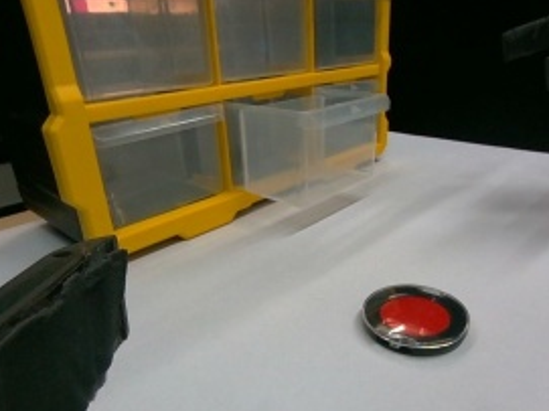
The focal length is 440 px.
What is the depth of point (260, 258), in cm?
34.5
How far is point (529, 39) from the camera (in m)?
0.371
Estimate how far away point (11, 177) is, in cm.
155.5
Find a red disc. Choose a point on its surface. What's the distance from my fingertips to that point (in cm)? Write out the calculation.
Where the fingertips would meet: pixel (337, 268), depth ≈ 11.4 cm
Red disc: pixel (414, 314), depth ≈ 25.7 cm
Forward = object depth − fingertip depth = 25.7 − 11.4 = 14.3 cm
Right of the fingertips ≈ 5.7 cm
Down from the fingertips ≈ 3.7 cm
Distance = √(forward² + right² + down²) = √(14.3² + 5.7² + 3.7²) = 15.8 cm
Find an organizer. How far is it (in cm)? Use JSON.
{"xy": [217, 100], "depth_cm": 37.1}
